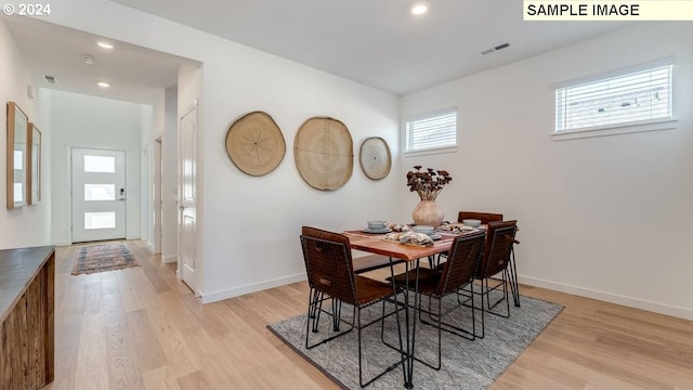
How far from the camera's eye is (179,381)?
1717mm

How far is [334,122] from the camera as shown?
3.93 metres

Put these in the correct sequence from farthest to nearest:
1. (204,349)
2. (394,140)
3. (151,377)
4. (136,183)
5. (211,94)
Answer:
(136,183) → (394,140) → (211,94) → (204,349) → (151,377)

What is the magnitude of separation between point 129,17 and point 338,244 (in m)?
2.54

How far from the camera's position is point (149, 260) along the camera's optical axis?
4.64 metres

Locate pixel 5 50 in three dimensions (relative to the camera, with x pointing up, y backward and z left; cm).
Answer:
(122, -254, 287)

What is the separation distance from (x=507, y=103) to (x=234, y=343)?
375cm

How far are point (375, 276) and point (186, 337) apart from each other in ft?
7.13

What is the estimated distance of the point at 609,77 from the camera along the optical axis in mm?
2918

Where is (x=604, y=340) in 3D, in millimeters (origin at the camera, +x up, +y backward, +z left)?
(-1053, -2174, -1866)

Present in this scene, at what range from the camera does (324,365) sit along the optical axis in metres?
1.86

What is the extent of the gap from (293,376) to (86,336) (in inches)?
66.7

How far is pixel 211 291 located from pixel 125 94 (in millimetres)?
3598

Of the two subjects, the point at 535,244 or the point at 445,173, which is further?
the point at 535,244

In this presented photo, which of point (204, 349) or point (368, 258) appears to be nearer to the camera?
point (204, 349)

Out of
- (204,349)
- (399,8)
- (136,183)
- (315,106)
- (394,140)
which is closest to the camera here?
(204,349)

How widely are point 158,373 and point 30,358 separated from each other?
1.99ft

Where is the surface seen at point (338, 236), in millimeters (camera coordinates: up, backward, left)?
(-233, -1678, 45)

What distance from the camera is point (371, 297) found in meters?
1.81

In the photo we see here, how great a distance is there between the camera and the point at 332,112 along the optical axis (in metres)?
3.96

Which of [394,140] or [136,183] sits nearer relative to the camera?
[394,140]

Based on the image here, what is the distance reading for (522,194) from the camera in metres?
3.47

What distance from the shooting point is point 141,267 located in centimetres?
424
